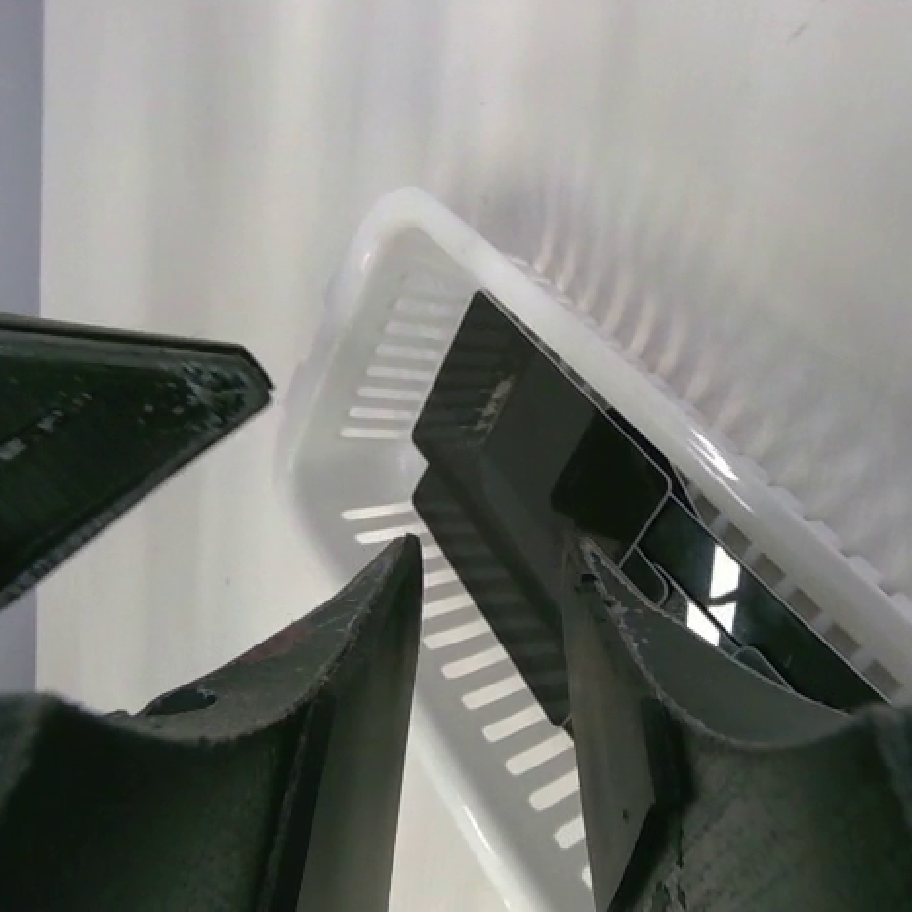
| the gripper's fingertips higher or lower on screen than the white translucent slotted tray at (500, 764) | higher |
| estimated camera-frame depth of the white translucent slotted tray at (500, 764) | 17.9 cm |
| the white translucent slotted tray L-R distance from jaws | right by 0.1 cm |
